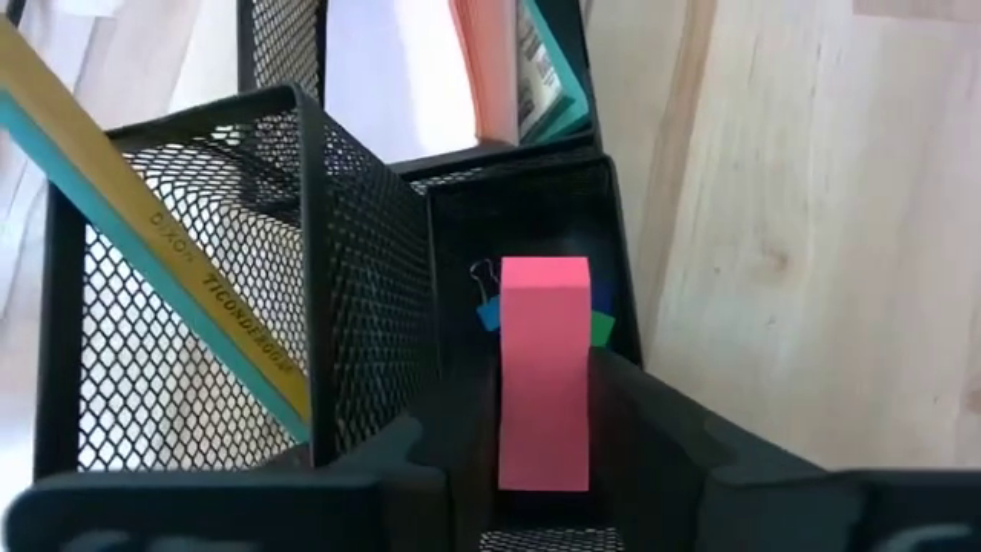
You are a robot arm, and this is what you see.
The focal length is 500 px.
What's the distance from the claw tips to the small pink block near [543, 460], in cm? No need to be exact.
2 centimetres from the fingertips.
